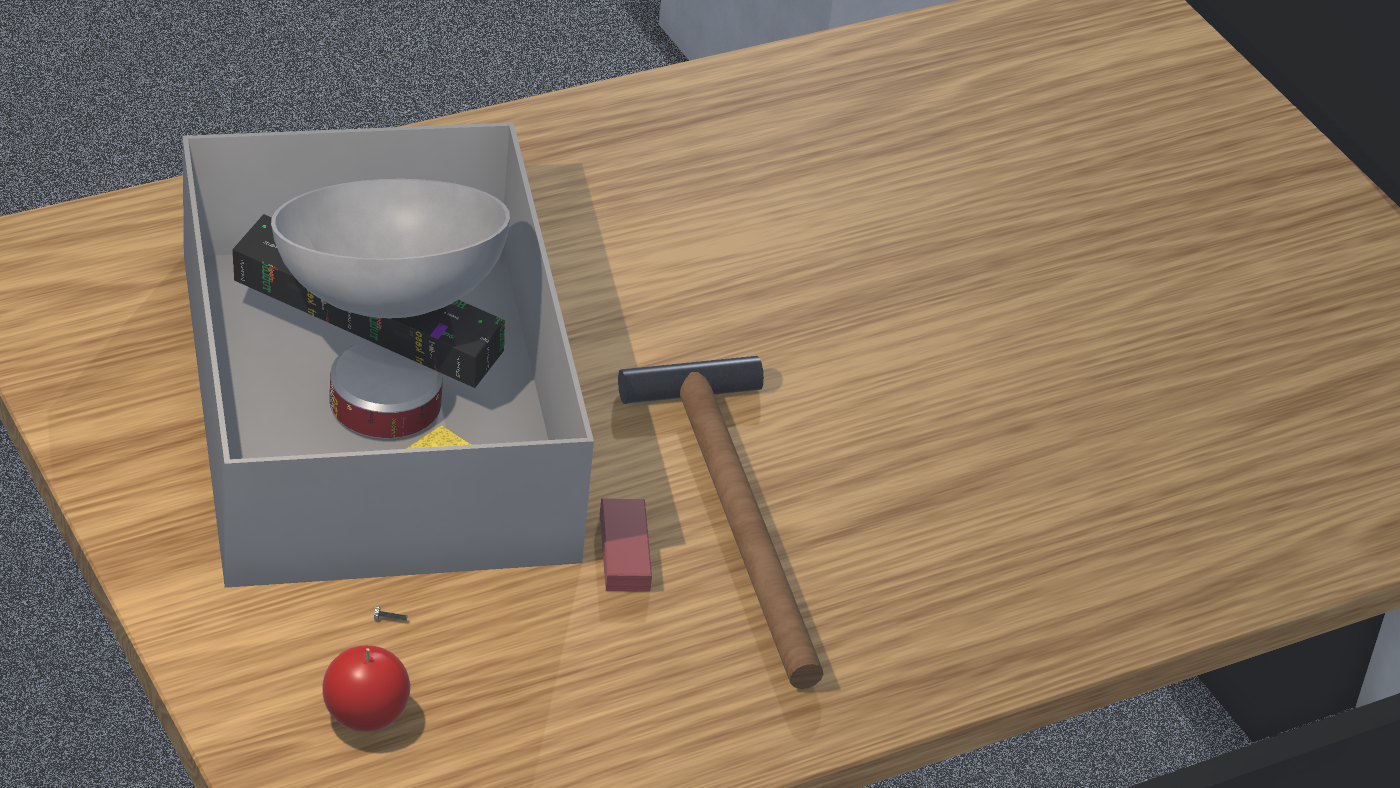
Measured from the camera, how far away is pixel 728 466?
97.97 inches

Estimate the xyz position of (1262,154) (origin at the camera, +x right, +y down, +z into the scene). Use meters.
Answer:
(0.491, -0.209, 2.899)

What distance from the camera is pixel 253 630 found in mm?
2349

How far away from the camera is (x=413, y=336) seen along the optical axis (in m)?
2.505

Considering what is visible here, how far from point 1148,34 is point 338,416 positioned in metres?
0.920

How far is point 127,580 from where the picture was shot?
2375mm

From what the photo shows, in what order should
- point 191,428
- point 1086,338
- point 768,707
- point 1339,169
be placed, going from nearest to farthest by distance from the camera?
point 768,707
point 191,428
point 1086,338
point 1339,169

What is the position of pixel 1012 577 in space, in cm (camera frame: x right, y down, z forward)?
(23.2, 13.6, 246.3)

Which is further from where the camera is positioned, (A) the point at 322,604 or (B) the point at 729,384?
(B) the point at 729,384

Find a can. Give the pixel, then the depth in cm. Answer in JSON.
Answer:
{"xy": [383, 392], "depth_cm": 249.7}

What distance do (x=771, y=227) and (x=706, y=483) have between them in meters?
0.326

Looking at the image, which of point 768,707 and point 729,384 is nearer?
point 768,707

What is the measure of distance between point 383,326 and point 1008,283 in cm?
53.9

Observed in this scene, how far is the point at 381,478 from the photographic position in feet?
7.671

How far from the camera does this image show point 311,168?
2618 millimetres

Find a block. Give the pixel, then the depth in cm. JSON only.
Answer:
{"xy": [625, 545], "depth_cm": 242.4}

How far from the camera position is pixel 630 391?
2554 mm

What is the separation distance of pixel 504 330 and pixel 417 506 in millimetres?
210

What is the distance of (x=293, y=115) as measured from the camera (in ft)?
13.192
